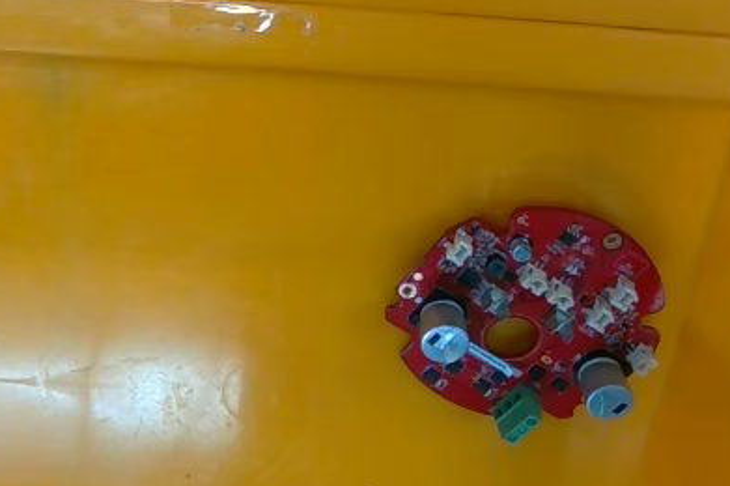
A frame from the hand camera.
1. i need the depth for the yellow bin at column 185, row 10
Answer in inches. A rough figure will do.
6
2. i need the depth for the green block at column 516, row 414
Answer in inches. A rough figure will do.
10
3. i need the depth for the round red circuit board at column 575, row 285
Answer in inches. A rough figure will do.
10
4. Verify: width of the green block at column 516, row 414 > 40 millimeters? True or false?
false
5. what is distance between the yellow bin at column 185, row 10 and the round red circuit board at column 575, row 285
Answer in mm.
160
